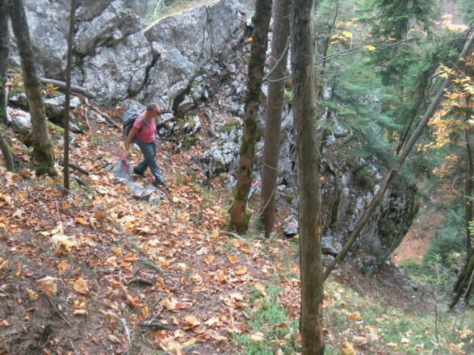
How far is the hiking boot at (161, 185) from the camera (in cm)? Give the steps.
Opposite edges: (154, 181), (168, 188)
Actual span ≈ 28.3 cm
Apparent span = sqrt((168 - 154)^2 + (188 - 181)^2) = 16 px
Focal length ≈ 480 px
Distance from the camera = focal length * actual span / apparent span = 480 * 28.3 / 16 = 849.0 cm
